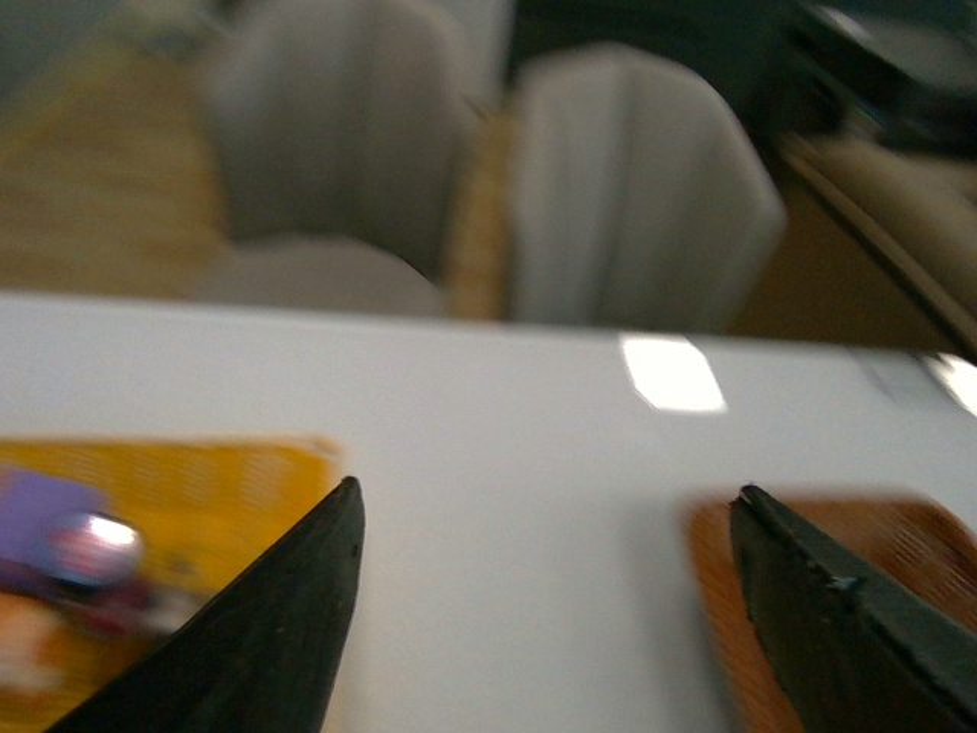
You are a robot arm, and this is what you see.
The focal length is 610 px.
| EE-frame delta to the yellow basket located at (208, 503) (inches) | 8 to the left, 9 down and 10 forward |
